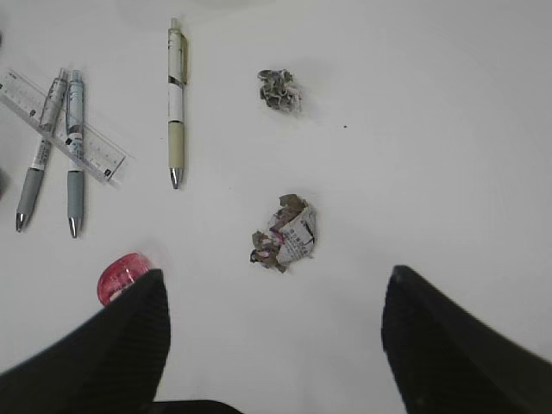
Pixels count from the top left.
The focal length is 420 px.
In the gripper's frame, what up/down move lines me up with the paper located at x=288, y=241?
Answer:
3.2 in down
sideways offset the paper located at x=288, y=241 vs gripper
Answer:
0.5 in right
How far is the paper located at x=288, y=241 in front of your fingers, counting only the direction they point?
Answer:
6.0 in
